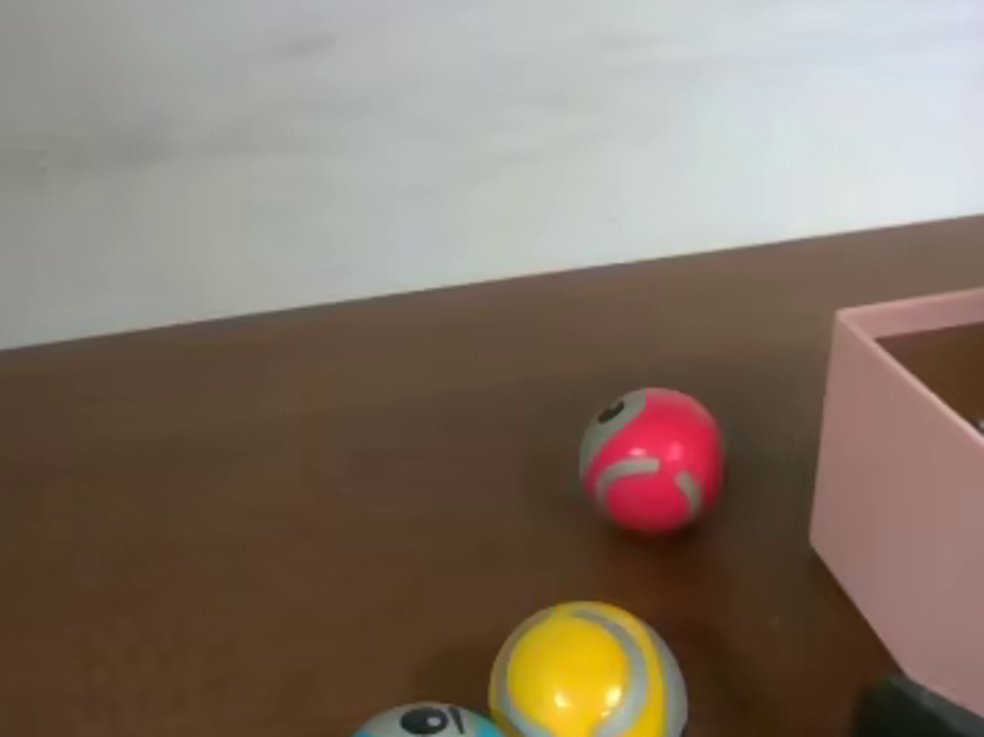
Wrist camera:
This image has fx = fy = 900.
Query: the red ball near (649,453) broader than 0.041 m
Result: Yes.
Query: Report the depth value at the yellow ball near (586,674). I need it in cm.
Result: 25.0 cm.
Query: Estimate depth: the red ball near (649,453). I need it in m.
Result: 0.349 m.
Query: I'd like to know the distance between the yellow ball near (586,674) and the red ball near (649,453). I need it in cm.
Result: 12.2 cm.
